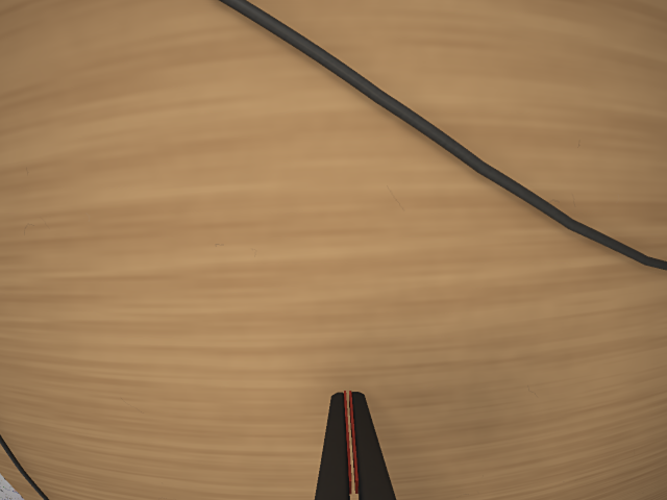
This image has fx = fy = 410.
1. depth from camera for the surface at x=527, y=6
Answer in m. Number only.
0.085
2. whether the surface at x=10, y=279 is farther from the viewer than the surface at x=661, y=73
yep
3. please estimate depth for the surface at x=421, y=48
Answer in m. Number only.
0.091
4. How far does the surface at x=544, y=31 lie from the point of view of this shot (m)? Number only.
0.088
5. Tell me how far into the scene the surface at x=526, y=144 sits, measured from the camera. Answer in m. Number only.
0.102
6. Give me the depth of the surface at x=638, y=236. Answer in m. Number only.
0.117
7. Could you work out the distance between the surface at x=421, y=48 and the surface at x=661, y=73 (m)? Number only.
0.079
